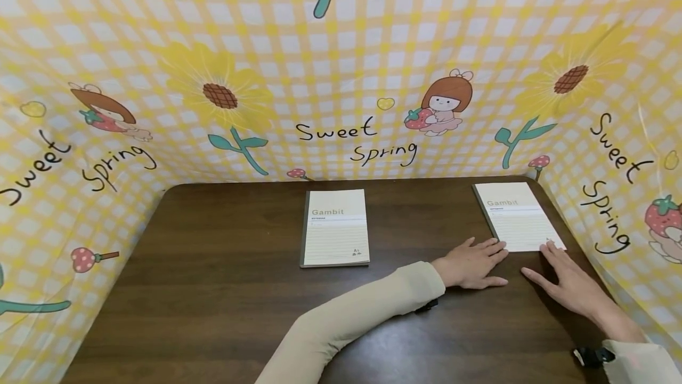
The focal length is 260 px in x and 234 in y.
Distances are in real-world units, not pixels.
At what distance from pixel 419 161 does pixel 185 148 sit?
1.756ft

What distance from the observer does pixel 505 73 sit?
1.464 feet

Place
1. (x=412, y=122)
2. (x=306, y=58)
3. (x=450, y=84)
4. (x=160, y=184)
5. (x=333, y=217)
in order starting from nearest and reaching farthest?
(x=306, y=58) → (x=450, y=84) → (x=412, y=122) → (x=333, y=217) → (x=160, y=184)

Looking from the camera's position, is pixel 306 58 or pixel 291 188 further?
pixel 291 188

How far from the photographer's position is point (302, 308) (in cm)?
51.8

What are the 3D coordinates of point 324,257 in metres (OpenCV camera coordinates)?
(-0.058, 0.151, 0.543)

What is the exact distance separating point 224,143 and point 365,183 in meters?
0.36

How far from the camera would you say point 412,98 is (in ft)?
1.57

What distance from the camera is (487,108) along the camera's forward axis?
1.683 feet

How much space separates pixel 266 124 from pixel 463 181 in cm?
53.0

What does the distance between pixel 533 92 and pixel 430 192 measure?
1.032 feet

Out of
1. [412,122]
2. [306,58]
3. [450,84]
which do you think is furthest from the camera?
[412,122]

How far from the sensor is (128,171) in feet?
2.00

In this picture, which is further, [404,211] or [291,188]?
[291,188]

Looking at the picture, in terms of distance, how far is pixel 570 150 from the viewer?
59.6cm

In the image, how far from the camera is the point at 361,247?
1.825 feet

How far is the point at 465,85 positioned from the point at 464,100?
35 millimetres

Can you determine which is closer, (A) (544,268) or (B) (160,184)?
(A) (544,268)

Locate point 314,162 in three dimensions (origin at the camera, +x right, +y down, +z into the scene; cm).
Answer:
(-9.0, -8.0, 62.1)

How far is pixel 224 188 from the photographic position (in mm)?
713

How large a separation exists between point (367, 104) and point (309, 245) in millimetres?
341

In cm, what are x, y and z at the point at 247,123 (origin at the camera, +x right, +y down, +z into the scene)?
(-20.6, -14.9, 51.3)

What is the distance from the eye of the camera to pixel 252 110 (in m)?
0.47
